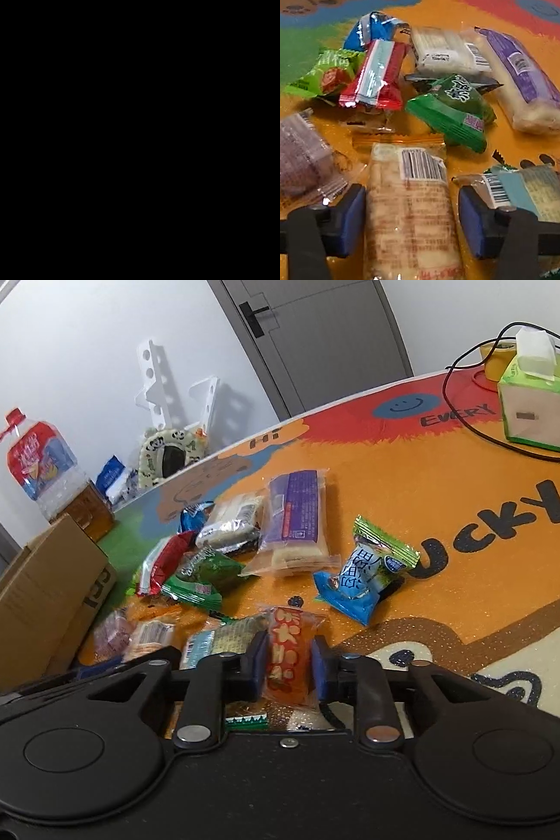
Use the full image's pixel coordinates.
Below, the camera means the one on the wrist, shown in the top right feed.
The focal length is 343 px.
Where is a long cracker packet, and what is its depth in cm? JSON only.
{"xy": [410, 210], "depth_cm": 13.7}
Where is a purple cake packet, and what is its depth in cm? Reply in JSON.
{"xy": [291, 160], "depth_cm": 15.2}
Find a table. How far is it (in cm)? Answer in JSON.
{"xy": [554, 22], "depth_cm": 42.4}
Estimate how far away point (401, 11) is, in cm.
35.3
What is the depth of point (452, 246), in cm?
12.7
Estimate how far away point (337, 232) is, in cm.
10.0
